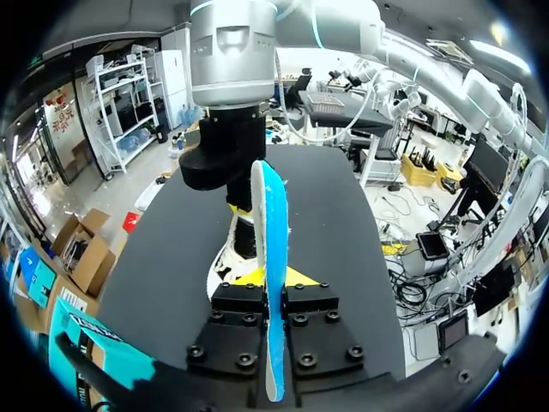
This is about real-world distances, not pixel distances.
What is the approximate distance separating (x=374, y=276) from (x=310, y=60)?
478.3 cm

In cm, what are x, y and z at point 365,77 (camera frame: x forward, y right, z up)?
(104.1, 69.6, 96.6)

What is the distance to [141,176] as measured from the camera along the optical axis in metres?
2.05

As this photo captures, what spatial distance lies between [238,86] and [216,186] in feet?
0.36

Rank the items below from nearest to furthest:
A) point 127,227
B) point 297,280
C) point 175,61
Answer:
1. point 297,280
2. point 127,227
3. point 175,61

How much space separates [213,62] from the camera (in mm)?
128

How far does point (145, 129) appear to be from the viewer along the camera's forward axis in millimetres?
2479

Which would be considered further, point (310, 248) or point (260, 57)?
point (310, 248)

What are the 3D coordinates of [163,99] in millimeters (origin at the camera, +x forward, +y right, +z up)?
(2788, -2340, 2111)

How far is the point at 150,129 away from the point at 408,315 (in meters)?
4.29

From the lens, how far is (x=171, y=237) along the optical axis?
0.41 metres

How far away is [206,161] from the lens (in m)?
0.19

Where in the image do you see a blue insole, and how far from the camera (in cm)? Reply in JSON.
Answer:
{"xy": [270, 215], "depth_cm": 8.6}

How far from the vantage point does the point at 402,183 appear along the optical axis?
1768 millimetres

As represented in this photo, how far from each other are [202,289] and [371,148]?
5.290 feet

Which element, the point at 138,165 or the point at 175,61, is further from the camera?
the point at 175,61

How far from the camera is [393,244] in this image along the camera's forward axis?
1.20 m

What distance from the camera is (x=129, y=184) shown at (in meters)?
1.91
